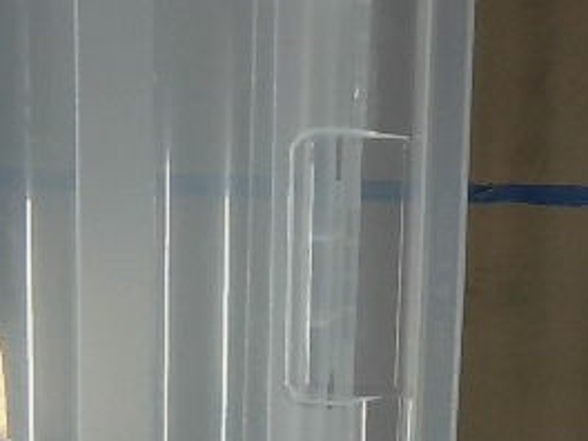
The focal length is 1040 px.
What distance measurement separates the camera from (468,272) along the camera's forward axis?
1.623ft

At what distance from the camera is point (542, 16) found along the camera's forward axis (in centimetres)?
48.0

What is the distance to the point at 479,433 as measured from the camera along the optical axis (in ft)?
1.643

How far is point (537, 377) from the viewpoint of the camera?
0.496 m

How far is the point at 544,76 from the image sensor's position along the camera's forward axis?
482 millimetres

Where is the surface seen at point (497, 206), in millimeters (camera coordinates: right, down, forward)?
(97, -7, 490)

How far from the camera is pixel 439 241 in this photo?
0.309m

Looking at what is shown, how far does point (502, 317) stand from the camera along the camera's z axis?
0.495m

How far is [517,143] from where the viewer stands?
1.595ft

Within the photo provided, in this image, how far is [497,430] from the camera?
1.641ft

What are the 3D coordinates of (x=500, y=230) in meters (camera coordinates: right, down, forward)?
(0.098, 0.005, 0.490)

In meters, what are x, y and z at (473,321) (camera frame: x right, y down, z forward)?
(0.087, 0.049, 0.496)
